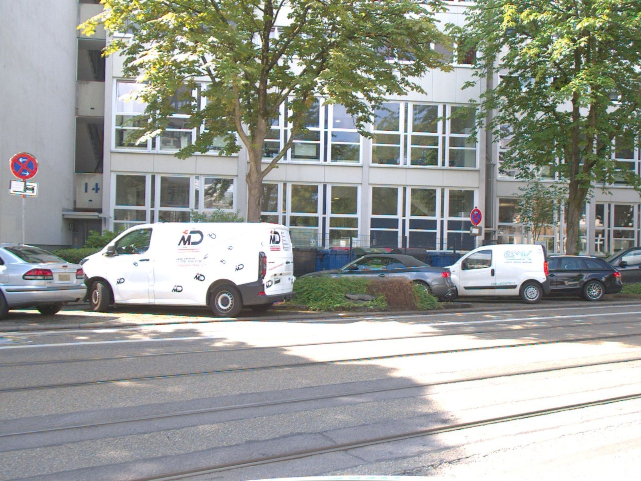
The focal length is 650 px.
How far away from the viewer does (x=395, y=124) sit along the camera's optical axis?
1342 inches

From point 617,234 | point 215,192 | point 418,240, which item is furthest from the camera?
point 617,234

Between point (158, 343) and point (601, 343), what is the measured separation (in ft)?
21.5

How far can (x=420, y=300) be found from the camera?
52.7ft

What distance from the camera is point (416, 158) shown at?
112ft

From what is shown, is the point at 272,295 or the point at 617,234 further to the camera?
the point at 617,234

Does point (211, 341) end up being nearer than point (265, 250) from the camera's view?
Yes

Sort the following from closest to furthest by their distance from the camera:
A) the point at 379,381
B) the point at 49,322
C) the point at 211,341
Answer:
the point at 379,381 → the point at 211,341 → the point at 49,322

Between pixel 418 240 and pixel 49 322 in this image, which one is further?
pixel 418 240

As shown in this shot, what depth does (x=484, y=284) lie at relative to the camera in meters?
19.2

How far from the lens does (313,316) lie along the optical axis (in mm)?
13600

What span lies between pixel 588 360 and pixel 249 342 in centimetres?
464

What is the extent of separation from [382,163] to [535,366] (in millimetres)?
22324

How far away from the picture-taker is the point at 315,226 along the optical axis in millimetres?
29335

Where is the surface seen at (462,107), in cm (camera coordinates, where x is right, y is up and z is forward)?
(584, 523, 2647)

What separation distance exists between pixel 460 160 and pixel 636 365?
23.6 metres

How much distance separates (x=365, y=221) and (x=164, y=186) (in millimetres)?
10406

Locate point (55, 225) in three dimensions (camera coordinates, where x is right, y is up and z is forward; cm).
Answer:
(-1019, 56, 2530)

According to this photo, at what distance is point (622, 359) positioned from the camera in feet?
27.0

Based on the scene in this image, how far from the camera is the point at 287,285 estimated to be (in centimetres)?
1428

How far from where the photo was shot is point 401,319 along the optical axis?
13.1m

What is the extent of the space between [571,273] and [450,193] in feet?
32.0

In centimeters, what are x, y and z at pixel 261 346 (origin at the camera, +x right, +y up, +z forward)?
(-82, -140, 901)
